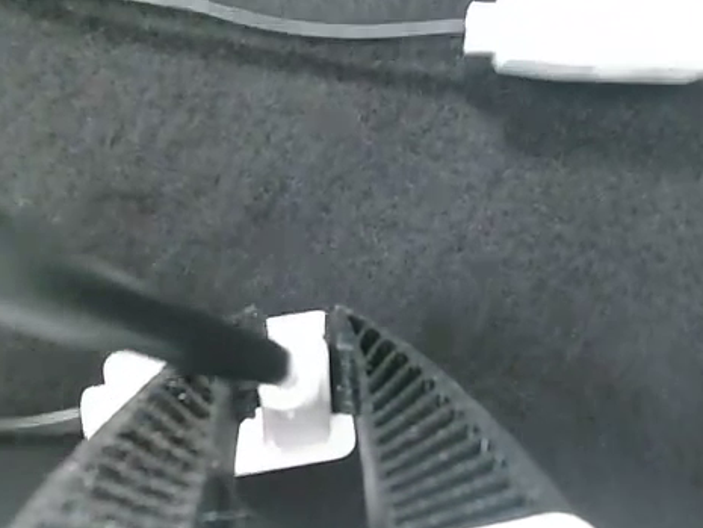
<question>What depth does the camera see the point at 493,407 at, in millimeters?</question>
<answer>155 millimetres</answer>
<question>Identify the one closer to the camera: the point at 145,55 or the point at 668,47.</question>
<answer>The point at 668,47</answer>
<question>What distance is the point at 599,433 from the camera at, in millimeters?</question>
<answer>154 millimetres</answer>
